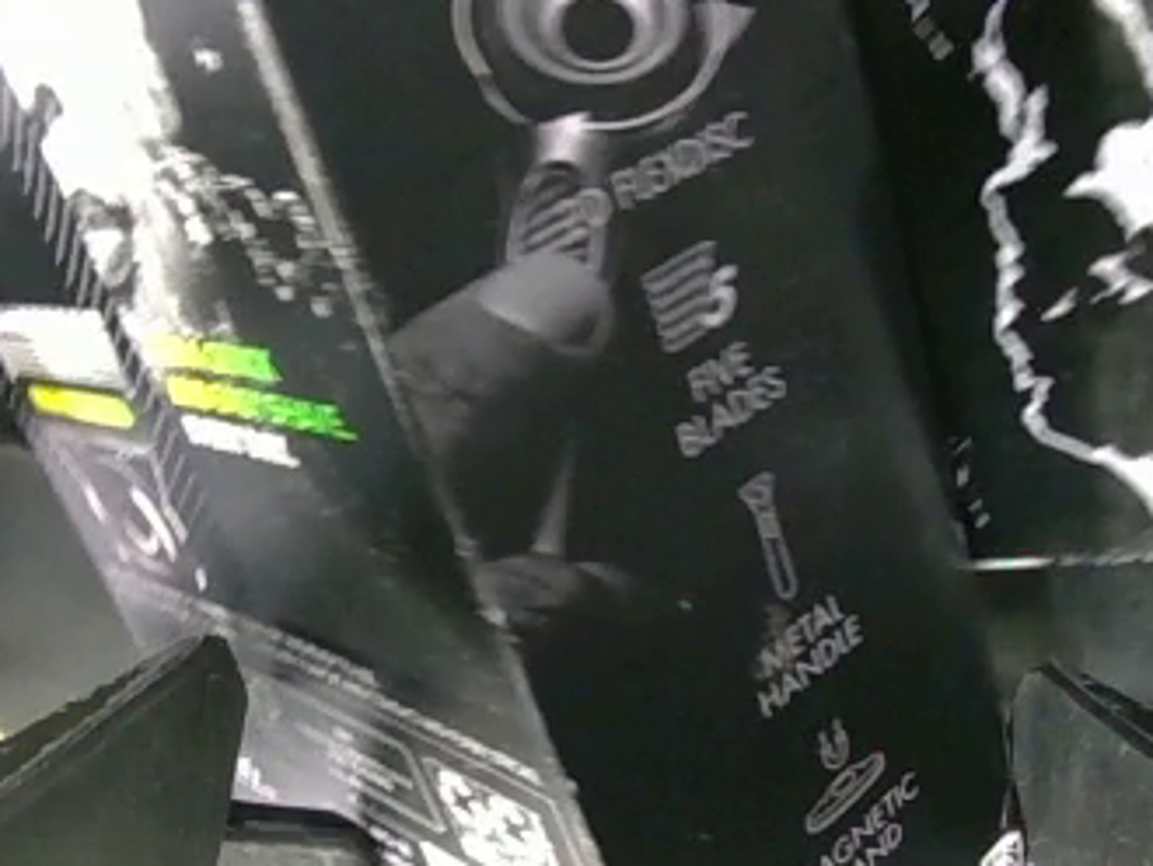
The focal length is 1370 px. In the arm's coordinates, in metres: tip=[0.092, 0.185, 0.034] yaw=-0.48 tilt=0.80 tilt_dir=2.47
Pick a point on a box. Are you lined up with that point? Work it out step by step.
Box: at (658, 473)
Going straight down, the gripper lands at: (789, 570)
Offset right in the picture ~ 0.014 m, after correcting for the viewing angle (in raw pixels, the point is left of the landing spot)
Offset up in the picture ~ 0.046 m
Picture right, in the arm's axes = (cos(yaw), sin(yaw)) = (cos(-0.48), sin(-0.48)) = (0.887, -0.462)
Picture up, in the arm's axes = (-sin(yaw), cos(yaw)) = (0.462, 0.887)
Move = offset right * picture right + offset up * picture up = 0.014 * (0.887, -0.462) + 0.046 * (0.462, 0.887) = (0.034, 0.034) m
New position = tip + move = (0.092, 0.185) + (0.034, 0.034) = (0.126, 0.219) m
Length of the move = sqrt(0.034**2 + 0.034**2) = 0.048 m
Lined up (within 0.02 m)? 0.048 >= 0.02, so no
